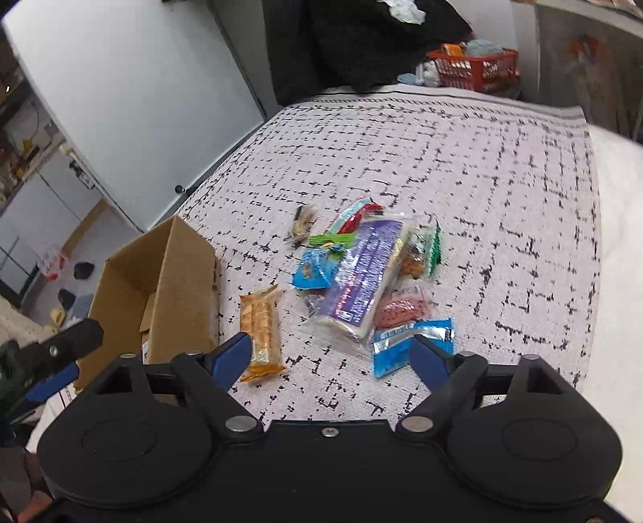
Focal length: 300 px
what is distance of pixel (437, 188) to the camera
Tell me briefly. 321 mm or so.
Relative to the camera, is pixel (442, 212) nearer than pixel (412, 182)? Yes.
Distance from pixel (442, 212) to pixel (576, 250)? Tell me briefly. Straight line: 149 mm.
